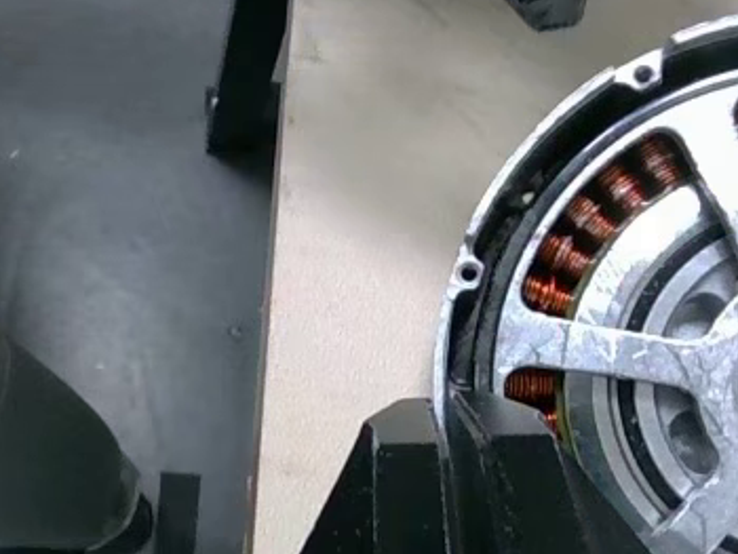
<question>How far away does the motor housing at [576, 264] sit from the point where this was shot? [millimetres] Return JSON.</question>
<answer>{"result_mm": 111}</answer>
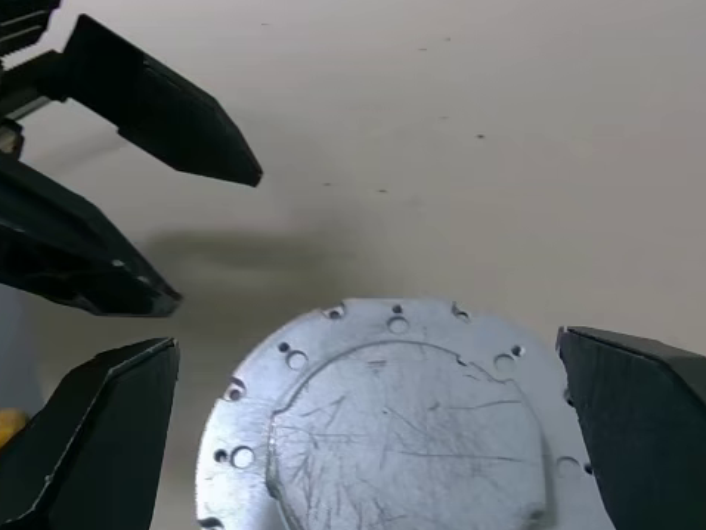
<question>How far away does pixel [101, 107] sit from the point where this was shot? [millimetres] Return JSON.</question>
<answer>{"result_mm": 188}</answer>
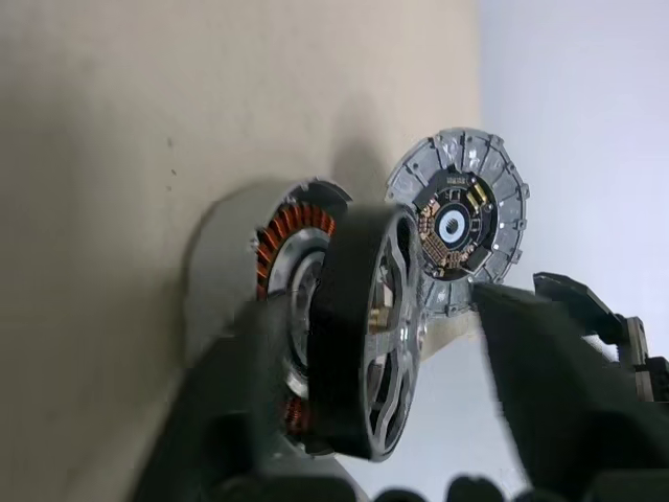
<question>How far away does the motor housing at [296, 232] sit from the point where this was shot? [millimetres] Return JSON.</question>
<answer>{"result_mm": 131}</answer>
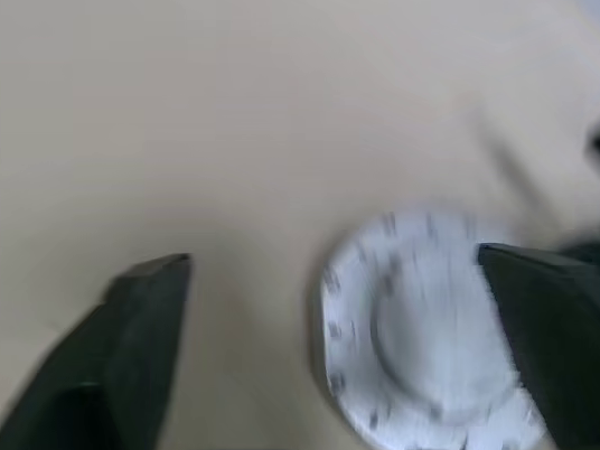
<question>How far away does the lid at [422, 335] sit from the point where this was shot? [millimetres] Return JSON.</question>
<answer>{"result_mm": 160}</answer>
